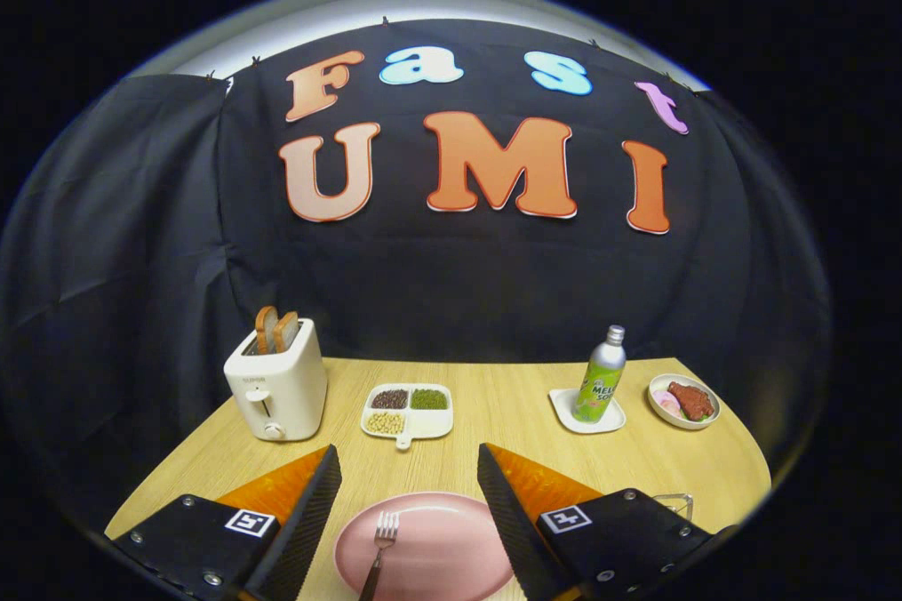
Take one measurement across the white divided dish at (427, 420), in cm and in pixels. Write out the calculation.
Physical size ≈ 16.2 cm
Edges: (362, 416), (452, 416)
Size in the image = 452 − 362 = 90 px
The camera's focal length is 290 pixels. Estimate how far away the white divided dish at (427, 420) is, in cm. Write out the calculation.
Distance from the camera = focal length × physical size ÷ size in the image = 290 × 16.2 ÷ 90 = 52.2 cm
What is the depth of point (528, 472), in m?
0.106
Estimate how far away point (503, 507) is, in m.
0.092
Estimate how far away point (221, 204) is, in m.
0.679
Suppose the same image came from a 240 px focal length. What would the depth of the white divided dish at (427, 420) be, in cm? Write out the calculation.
Distance from the camera = focal length × physical size ÷ size in the image = 240 × 16.2 ÷ 90 = 43.2 cm
